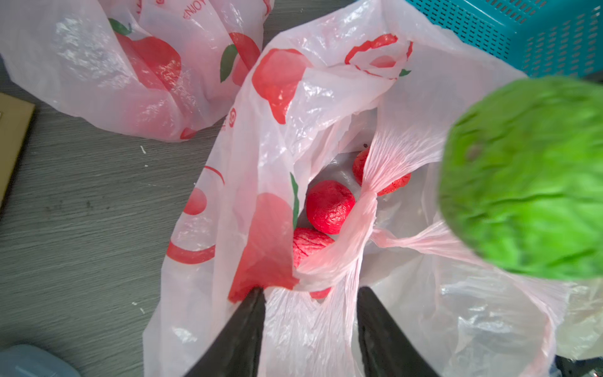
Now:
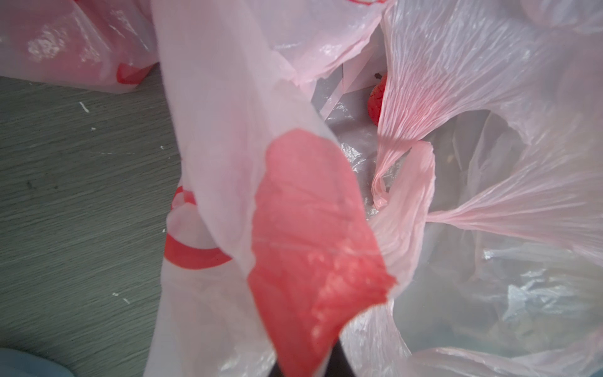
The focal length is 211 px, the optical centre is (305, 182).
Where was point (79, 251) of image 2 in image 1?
[113, 262]
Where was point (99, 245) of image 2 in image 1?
[130, 259]
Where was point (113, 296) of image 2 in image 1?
[132, 305]
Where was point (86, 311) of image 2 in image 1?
[107, 316]
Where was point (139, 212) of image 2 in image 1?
[168, 233]
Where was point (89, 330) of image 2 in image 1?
[105, 335]
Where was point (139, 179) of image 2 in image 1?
[173, 207]
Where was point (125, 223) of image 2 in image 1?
[154, 242]
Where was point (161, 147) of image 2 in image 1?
[194, 184]
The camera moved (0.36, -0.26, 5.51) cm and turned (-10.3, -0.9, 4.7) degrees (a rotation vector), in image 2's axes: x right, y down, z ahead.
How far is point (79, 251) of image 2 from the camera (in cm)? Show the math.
Match in image 1: (113, 262)
Lens distortion: small
With the camera's turn undone = (113, 262) rotated by (10.3, 0.9, -4.7) degrees = (134, 234)
Parallax in x = 134 - 79 = 55 px
Pixels from centre = 134 - 305 = -171 px
Depth = (focal length × move right - pixels from centre × move ahead) / parallax = (211 × 0.36 - (-171) × 5.51) / 55 = (75.96 - (-942.21)) / 55 = 1018.17 / 55 = 18.5 cm
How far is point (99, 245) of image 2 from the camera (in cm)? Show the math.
Match in image 1: (130, 259)
Lens distortion: small
With the camera's turn undone = (130, 259) rotated by (10.3, 0.9, -4.7) degrees = (149, 230)
Parallax in x = 149 - 99 = 50 px
Pixels from centre = 149 - 305 = -156 px
Depth = (focal length × move right - pixels from centre × move ahead) / parallax = (211 × 0.36 - (-156) × 5.51) / 50 = (75.96 - (-859.56)) / 50 = 935.52 / 50 = 18.7 cm
